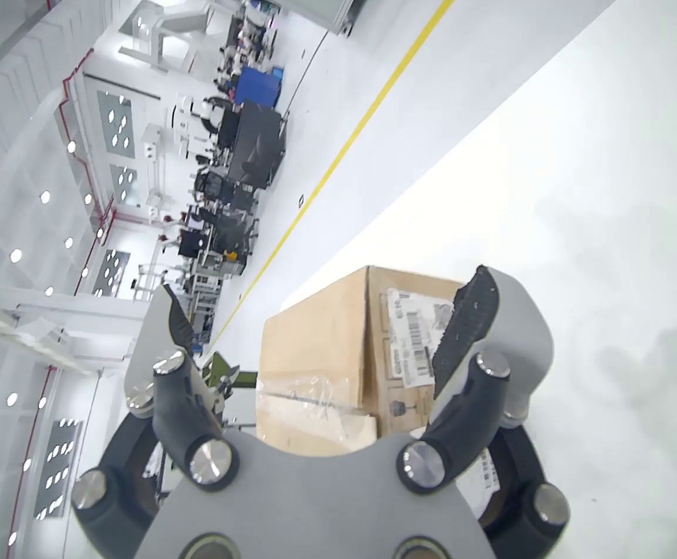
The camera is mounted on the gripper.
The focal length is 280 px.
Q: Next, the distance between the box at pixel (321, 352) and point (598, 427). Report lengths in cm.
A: 24.5 cm
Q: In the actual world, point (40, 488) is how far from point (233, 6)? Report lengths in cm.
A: 913.7 cm
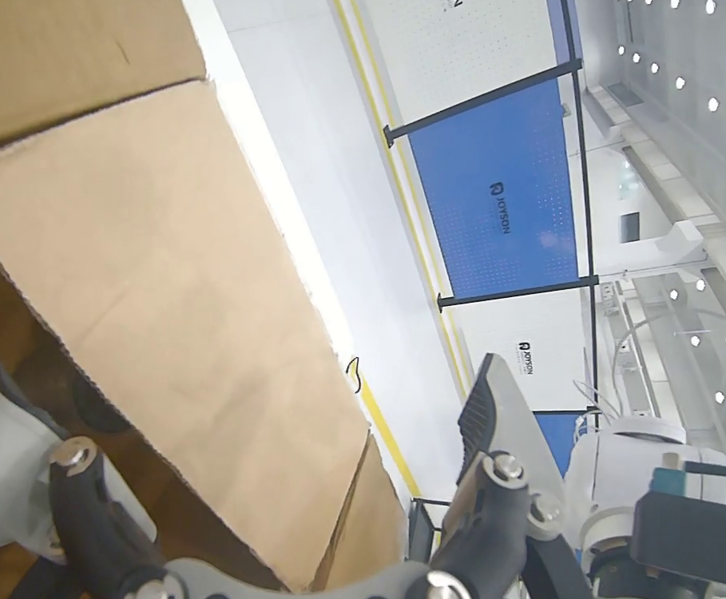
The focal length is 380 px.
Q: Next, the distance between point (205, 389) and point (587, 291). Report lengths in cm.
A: 358.1 cm
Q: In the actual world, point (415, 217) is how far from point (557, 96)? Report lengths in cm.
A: 118.6 cm
